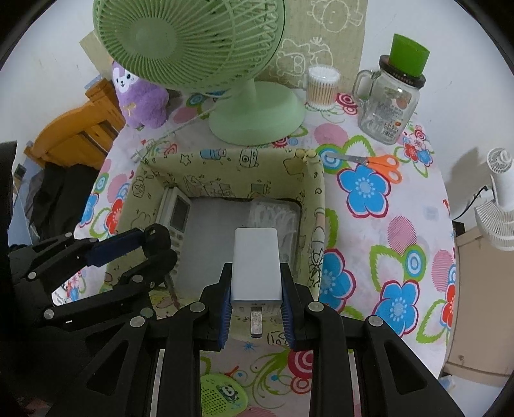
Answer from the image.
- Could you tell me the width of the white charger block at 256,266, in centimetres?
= 2.4
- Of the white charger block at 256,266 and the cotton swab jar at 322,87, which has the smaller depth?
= white charger block
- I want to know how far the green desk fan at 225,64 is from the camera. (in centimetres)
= 13.7
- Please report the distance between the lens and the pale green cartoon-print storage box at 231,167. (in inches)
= 7.3
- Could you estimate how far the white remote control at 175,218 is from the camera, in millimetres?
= 226
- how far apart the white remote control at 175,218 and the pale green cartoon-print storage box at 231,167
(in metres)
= 0.098
